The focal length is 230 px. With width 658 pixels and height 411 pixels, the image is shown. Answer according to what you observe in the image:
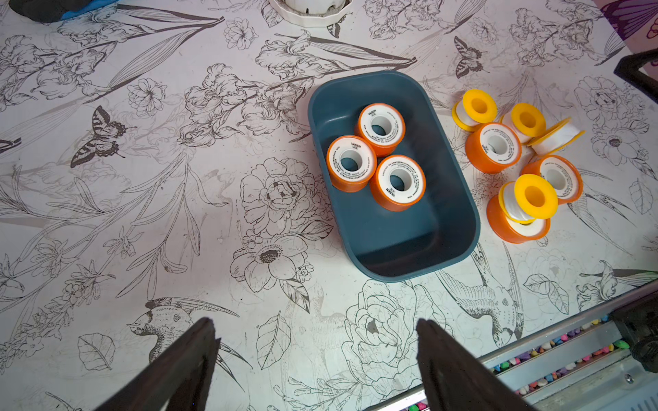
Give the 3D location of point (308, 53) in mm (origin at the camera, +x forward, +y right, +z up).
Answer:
(395, -16, 236)

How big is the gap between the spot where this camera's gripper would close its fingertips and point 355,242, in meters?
0.22

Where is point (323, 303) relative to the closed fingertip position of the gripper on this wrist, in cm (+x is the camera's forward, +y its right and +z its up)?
(19.4, 0.6, -6.9)

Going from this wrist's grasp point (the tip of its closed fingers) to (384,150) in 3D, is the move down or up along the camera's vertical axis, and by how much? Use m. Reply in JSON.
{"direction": "up", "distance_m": 0.118}

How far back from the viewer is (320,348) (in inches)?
10.86

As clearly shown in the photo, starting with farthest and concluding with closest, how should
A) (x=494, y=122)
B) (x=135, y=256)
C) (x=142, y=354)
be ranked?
(x=494, y=122) → (x=135, y=256) → (x=142, y=354)

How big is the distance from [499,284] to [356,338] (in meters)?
0.21

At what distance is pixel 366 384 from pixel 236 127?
361 mm

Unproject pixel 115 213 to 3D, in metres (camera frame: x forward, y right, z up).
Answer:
(0.301, -0.264, -0.015)

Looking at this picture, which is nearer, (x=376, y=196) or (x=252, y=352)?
(x=252, y=352)

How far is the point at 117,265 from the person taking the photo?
0.932ft

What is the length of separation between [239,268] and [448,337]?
0.26 metres

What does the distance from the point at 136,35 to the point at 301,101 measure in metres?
0.29

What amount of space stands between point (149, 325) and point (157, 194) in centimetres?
15.2

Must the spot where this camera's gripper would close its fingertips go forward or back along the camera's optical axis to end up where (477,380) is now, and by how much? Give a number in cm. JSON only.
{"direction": "back", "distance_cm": 2.9}

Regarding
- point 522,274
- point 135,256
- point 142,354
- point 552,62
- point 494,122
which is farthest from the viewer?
point 552,62

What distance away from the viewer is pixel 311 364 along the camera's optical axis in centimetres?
27.1

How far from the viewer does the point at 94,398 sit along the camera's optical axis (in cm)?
24.7

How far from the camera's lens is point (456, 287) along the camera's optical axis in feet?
1.01

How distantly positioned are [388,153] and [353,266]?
6.32 inches

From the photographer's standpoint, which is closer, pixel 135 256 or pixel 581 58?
pixel 135 256

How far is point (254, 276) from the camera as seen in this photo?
0.959 ft

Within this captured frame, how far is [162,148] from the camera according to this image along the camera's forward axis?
0.33 m

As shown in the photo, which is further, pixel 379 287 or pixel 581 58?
pixel 581 58

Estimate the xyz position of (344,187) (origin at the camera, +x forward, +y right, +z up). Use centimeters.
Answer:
(31.6, 3.6, 1.8)

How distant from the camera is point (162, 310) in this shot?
274 millimetres

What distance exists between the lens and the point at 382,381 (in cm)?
27.1
